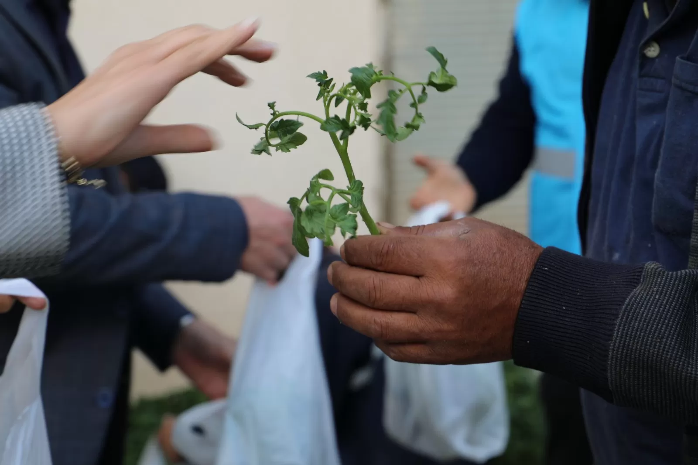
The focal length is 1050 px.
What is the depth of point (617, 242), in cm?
72.5
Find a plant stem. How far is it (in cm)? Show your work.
Location: (341, 156)
Edge pixels: (294, 111), (379, 233)
Size in the image = sqrt((379 - 294)^2 + (233 - 111)^2) = 149 px
Actual size: about 9.1 cm
Depth = focal length * actual size / size in the image = 1050 * 9.1 / 149 = 64.1 cm
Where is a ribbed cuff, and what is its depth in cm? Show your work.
Location: (572, 317)
Edge pixels: (558, 375), (587, 258)
Size in the image = sqrt((587 - 558)^2 + (375 - 258)^2) = 121 px
Actual size: about 7.2 cm
Depth = focal length * actual size / size in the image = 1050 * 7.2 / 121 = 62.5 cm
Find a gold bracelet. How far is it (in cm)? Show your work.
Location: (71, 161)
Edge pixels: (43, 108), (96, 188)
Size in the image = sqrt((96 - 43)^2 + (188 - 108)^2) = 96 px
Actual size: about 5.8 cm
Depth = focal length * actual size / size in the image = 1050 * 5.8 / 96 = 63.4 cm
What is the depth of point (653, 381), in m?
0.608
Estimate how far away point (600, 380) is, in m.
0.618
